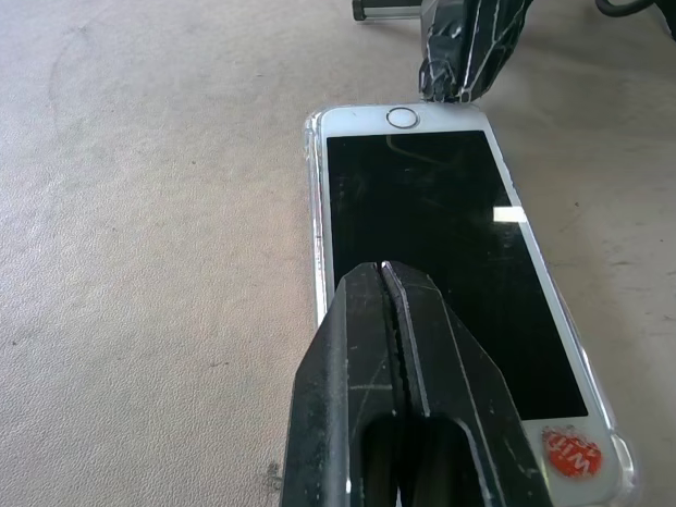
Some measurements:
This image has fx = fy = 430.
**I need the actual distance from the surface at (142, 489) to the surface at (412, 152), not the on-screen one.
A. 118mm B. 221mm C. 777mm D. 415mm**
A. 118mm

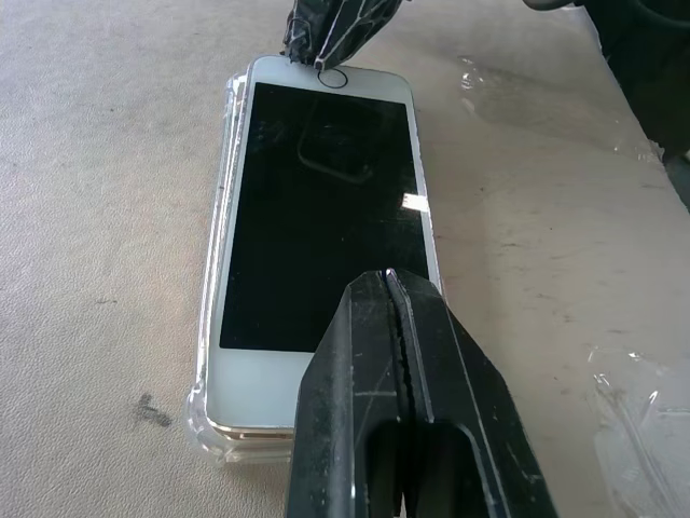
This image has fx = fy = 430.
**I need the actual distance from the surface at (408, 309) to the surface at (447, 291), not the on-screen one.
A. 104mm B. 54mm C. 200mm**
B. 54mm

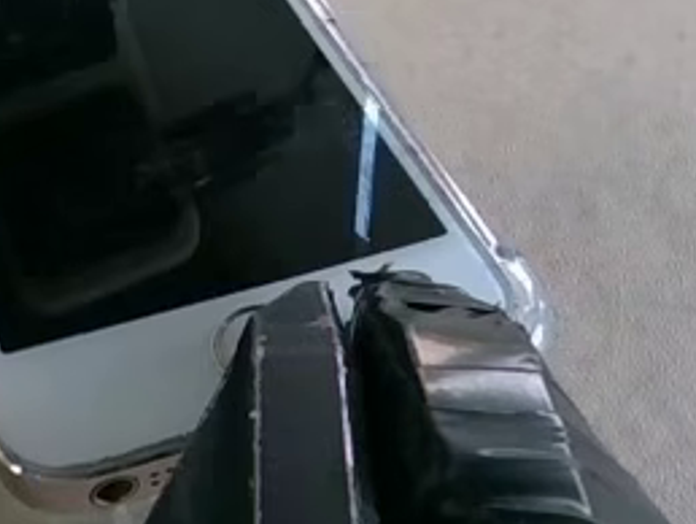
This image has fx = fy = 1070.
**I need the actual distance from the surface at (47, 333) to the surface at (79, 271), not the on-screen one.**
9mm

